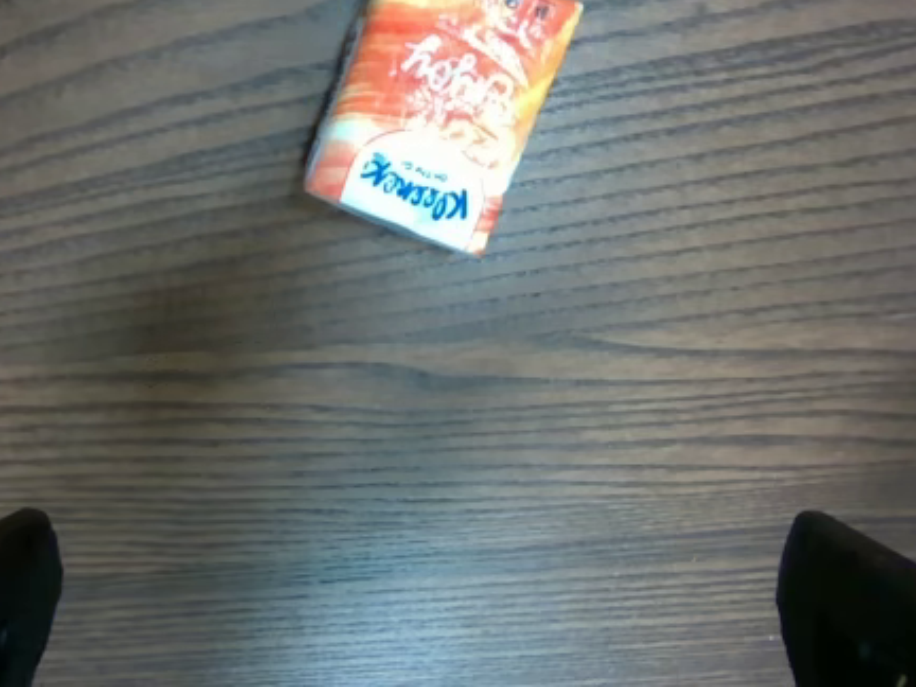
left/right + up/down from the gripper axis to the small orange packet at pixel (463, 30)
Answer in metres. 0.015 m right, 0.058 m up
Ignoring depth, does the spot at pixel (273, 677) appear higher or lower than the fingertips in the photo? lower
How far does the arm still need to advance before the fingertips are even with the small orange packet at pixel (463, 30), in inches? 4.8 in
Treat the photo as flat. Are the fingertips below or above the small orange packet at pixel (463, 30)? below
